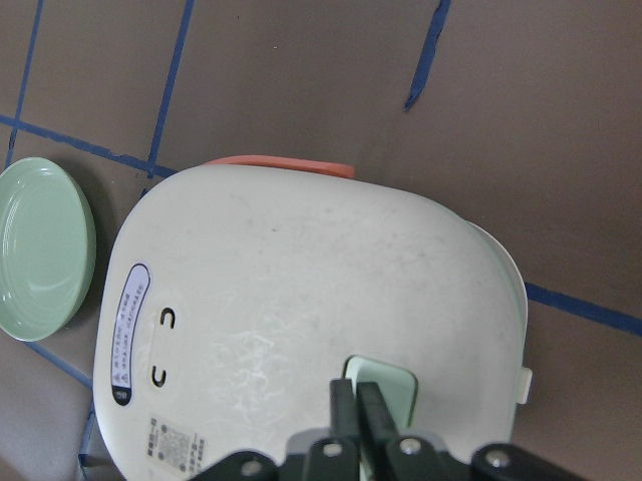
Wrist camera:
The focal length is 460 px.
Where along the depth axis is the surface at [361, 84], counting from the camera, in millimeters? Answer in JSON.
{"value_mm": 355}
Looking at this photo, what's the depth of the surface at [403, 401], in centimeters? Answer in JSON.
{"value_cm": 15.1}
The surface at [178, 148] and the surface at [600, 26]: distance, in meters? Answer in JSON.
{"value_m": 0.349}
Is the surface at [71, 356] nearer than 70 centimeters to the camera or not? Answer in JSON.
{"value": true}
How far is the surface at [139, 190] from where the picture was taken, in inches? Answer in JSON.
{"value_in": 18.1}
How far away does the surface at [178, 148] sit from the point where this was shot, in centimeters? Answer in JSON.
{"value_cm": 43.8}
